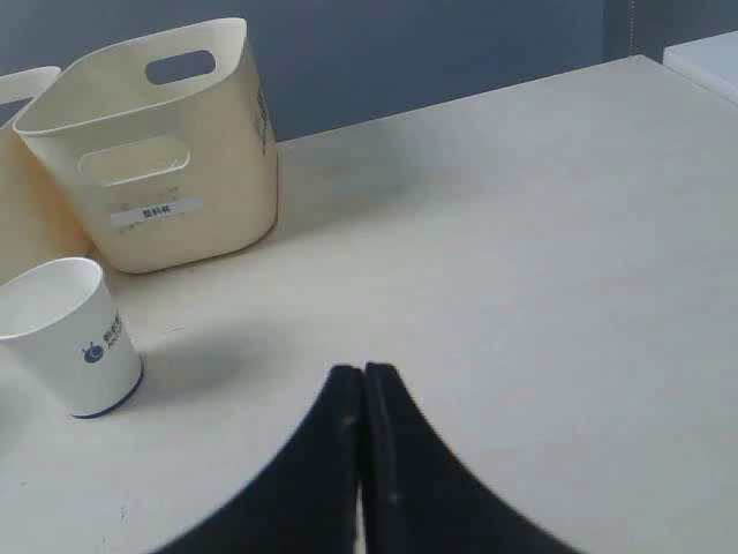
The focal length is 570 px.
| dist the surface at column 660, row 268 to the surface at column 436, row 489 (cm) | 36.1 |
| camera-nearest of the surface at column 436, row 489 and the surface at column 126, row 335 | surface at column 436, row 489 |
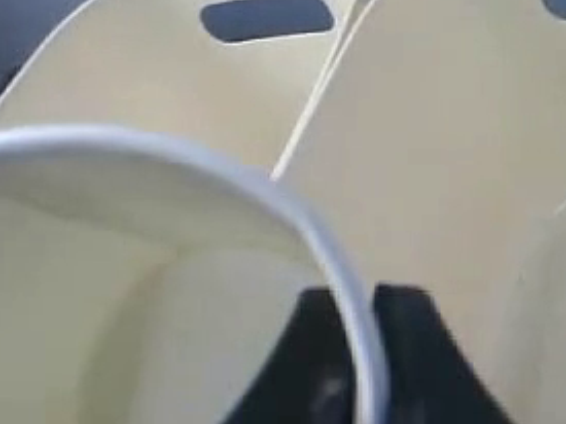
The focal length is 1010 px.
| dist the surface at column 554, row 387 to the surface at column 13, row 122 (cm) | 26.5 |
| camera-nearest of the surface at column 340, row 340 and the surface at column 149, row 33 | surface at column 340, row 340 |
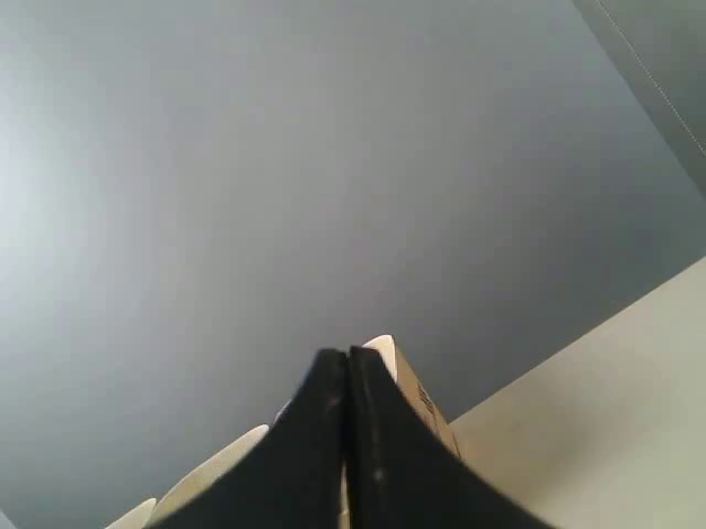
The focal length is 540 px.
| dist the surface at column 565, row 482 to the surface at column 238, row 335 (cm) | 68.6 |
